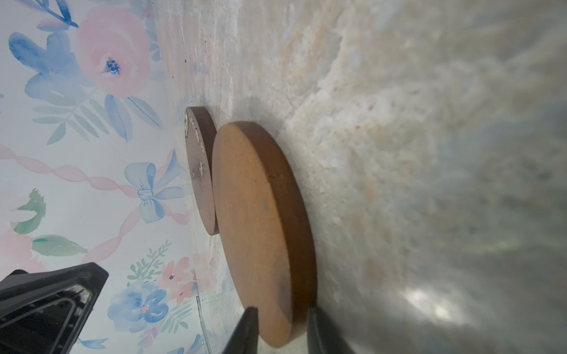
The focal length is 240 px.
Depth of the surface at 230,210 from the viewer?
roughly 14.1cm
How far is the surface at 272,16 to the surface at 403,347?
roughly 10.4cm
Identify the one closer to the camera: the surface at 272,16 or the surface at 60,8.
the surface at 272,16
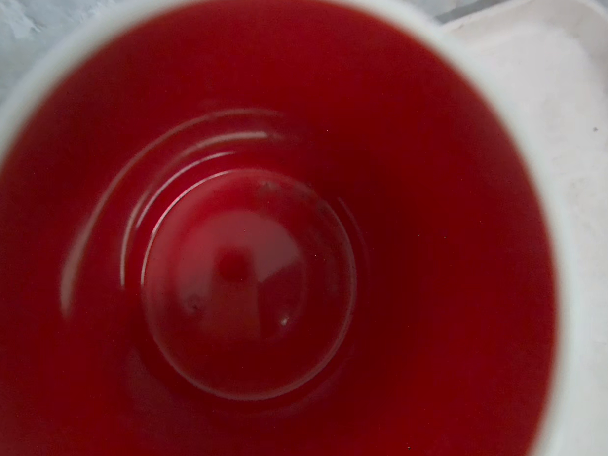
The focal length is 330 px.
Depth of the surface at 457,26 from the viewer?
roughly 13.8cm
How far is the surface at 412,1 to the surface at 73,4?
roughly 13.5cm
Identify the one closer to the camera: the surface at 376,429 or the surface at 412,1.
the surface at 376,429
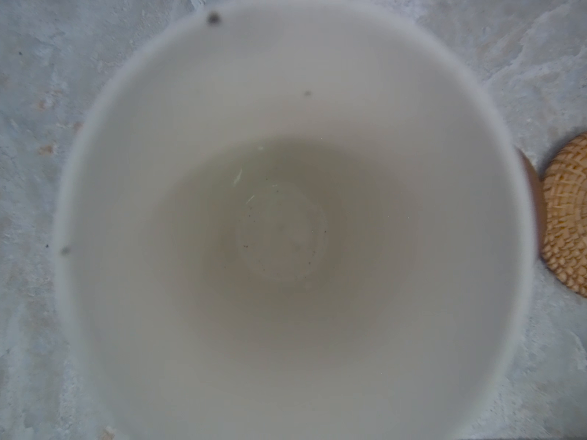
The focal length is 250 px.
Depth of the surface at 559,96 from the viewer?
roughly 18.1cm
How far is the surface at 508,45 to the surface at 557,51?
roughly 3.3cm
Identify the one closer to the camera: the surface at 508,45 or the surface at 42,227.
the surface at 42,227
